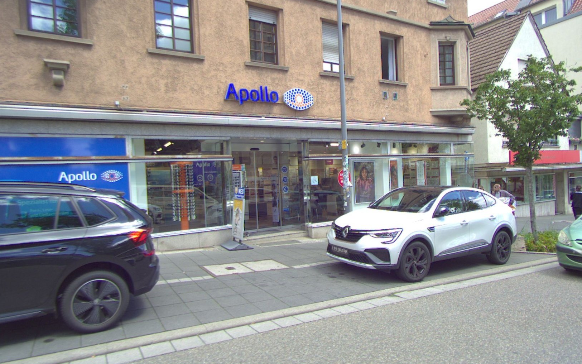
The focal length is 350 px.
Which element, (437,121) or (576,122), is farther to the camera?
(576,122)

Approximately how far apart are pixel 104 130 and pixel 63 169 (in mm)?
1117

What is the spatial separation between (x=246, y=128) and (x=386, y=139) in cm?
524

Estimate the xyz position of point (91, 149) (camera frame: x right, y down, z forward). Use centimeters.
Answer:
(-425, -66, 743)

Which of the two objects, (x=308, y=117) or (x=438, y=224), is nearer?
(x=438, y=224)

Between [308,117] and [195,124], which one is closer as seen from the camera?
[195,124]

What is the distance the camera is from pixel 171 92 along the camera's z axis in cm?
835

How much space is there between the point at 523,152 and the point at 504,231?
3.73m

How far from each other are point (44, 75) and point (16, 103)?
808 millimetres

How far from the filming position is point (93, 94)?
749 centimetres

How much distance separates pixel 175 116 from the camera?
8.15 metres

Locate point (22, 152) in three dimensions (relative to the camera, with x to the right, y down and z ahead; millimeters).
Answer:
(-5264, -563, 6795)

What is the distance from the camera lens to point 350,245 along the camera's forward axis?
5.93 meters

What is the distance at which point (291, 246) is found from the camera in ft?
28.4

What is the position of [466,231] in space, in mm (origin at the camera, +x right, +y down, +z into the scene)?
(3334, 910, 6794)

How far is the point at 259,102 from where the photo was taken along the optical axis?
31.5ft

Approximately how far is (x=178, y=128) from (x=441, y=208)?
6003 mm

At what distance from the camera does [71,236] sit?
3.57 metres

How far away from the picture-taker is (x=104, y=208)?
3.88 metres

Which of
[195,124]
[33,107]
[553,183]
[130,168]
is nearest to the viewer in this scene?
[33,107]

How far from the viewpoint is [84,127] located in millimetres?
7366

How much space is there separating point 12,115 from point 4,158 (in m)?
0.81

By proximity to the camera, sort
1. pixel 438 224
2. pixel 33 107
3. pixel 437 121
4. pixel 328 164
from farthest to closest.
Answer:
pixel 328 164, pixel 437 121, pixel 33 107, pixel 438 224
